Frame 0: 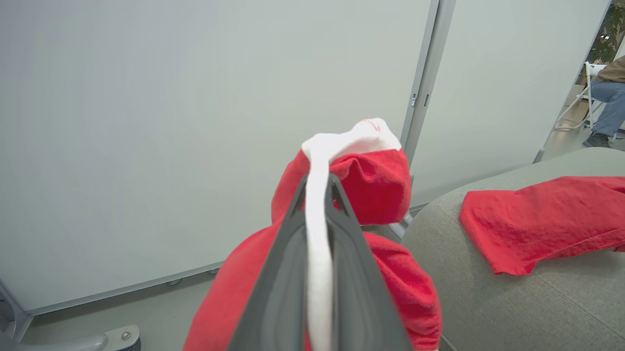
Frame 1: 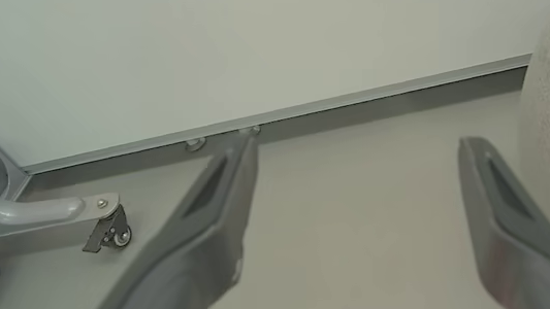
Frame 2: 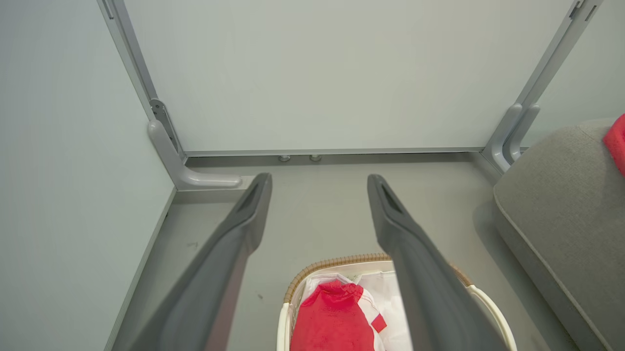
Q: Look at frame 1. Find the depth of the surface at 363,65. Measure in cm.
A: The surface at 363,65 sits about 71.0 cm away.
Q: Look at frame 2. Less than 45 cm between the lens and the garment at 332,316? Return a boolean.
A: true
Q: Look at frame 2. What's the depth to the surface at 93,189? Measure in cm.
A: 32.5 cm or so.
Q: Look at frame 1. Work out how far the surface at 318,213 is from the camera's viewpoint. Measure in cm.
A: Around 71.5 cm.
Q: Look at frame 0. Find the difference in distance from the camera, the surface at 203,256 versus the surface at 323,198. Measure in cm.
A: Just about 50.8 cm.
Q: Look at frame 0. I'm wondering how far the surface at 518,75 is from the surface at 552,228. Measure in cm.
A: approx 74.4 cm
